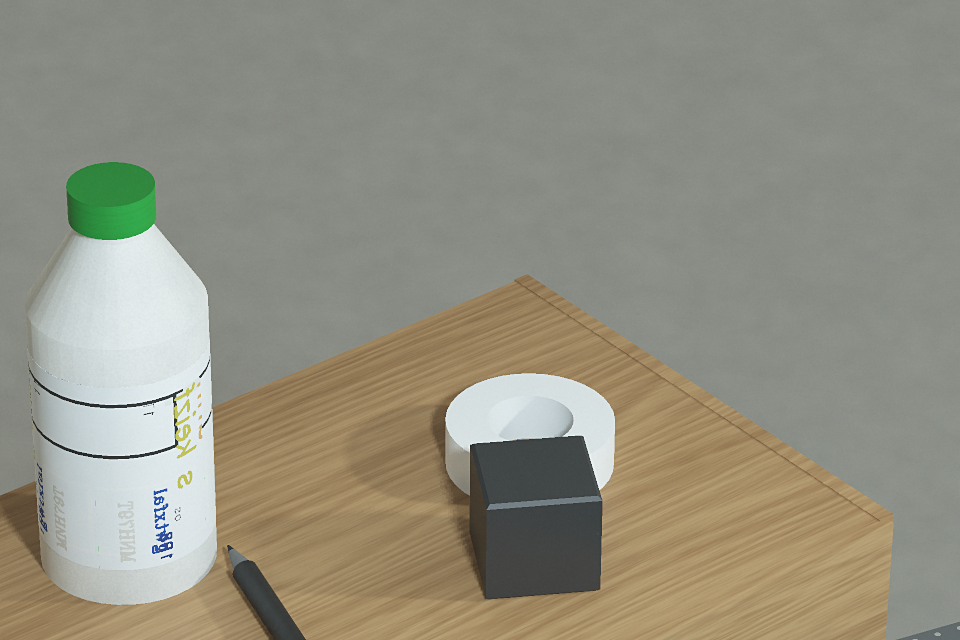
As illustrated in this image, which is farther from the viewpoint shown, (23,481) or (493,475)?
(23,481)

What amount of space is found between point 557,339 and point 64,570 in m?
0.243

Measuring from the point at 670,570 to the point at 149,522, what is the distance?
187mm

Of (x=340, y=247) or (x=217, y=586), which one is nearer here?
(x=217, y=586)

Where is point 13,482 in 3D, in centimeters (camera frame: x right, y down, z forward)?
(-41.1, 14.3, 362.1)

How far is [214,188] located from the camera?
405.5 cm

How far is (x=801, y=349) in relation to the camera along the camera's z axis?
381.1cm

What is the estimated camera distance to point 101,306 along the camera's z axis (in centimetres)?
138.7

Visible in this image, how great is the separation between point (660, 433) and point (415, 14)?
2.856m

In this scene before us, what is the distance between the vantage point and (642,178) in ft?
13.372

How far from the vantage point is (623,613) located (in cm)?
144.1

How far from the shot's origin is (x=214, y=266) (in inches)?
154.75

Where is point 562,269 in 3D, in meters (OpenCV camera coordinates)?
(0.079, -0.048, 3.929)

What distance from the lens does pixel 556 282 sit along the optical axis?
12.825 feet

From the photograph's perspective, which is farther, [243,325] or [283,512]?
[243,325]

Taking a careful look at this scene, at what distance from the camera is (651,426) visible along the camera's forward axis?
1.541m

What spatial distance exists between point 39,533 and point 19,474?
2186mm

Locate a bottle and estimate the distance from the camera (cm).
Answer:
(121, 400), 139.8 cm
